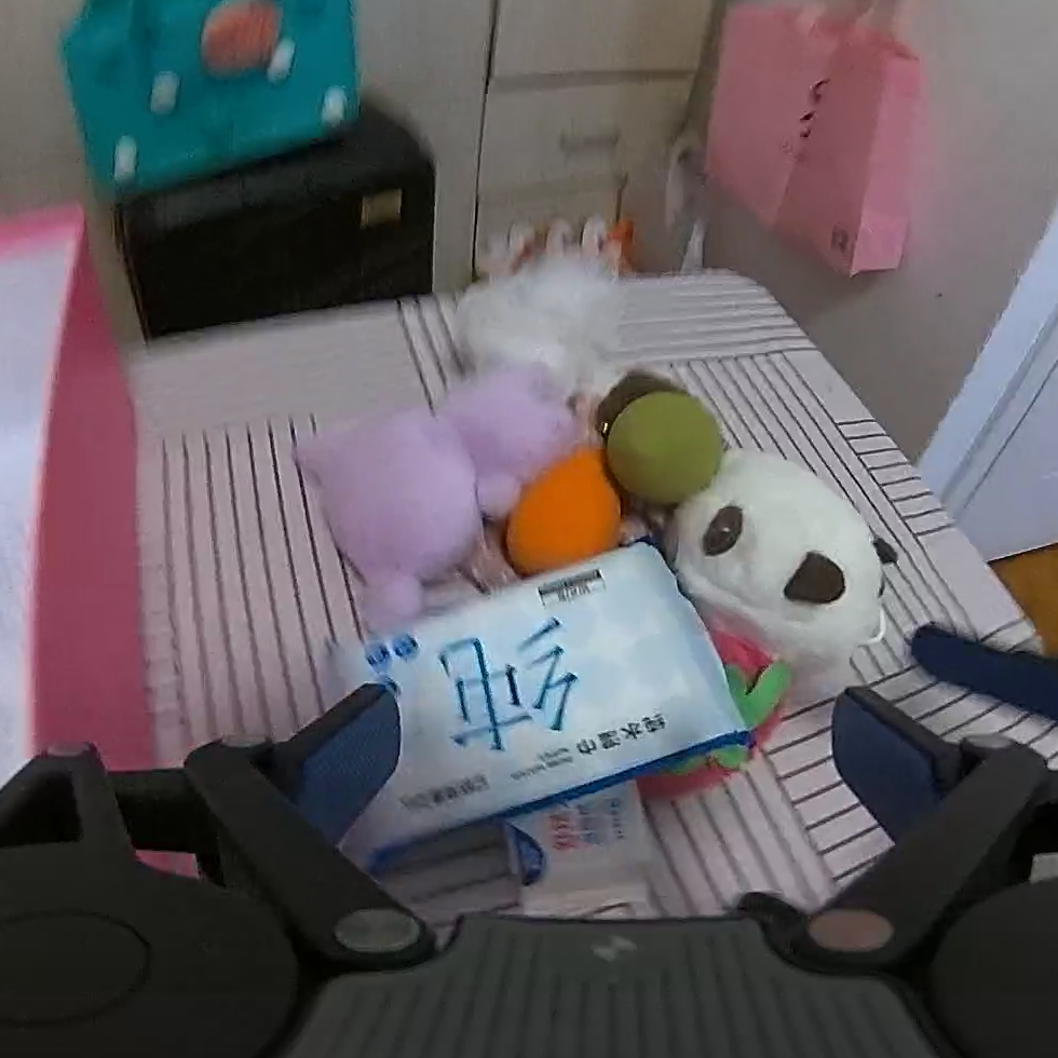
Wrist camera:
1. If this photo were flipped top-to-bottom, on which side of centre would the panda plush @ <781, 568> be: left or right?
right
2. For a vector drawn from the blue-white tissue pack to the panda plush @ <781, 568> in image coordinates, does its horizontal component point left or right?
right
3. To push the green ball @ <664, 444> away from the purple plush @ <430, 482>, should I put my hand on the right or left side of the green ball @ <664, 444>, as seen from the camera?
left
